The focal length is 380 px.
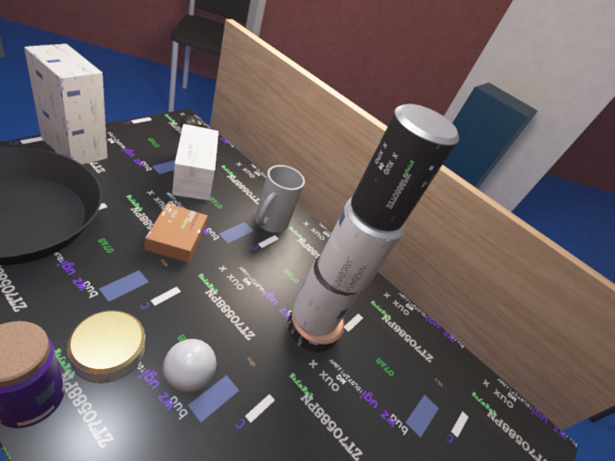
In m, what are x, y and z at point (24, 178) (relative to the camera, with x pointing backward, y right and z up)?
(-0.646, -0.476, 0.087)

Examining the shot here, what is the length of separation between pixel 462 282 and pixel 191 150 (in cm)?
56.8

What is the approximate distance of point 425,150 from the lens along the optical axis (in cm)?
34.9

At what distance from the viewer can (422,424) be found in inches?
21.87

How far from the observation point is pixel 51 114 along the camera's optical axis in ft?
2.164

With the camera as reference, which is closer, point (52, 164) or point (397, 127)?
point (397, 127)

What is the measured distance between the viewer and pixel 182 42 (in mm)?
1997

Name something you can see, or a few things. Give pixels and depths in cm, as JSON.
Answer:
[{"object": "mug", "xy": [279, 198], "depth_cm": 68.3}, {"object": "box", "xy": [68, 102], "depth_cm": 62.0}]

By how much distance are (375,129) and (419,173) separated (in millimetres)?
395

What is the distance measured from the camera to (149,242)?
0.609 metres

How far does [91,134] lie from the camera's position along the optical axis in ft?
2.259

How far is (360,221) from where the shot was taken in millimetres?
424

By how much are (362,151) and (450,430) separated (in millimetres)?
507

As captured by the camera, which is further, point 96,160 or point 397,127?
point 96,160

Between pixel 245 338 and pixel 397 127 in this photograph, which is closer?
pixel 397 127

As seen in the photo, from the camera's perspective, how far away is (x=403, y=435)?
1.759ft

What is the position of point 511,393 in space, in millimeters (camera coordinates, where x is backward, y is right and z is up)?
(-642, 341, -273)

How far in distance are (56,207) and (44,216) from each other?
2.6cm
